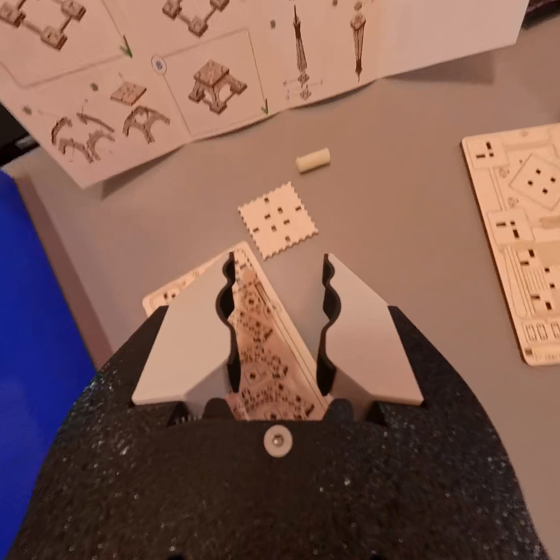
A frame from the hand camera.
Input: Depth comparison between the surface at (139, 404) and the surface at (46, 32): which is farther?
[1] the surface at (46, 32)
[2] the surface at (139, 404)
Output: 1
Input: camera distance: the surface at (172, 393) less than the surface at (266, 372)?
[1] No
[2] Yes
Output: 2
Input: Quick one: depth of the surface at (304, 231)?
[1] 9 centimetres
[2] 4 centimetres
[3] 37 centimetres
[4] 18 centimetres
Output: 4
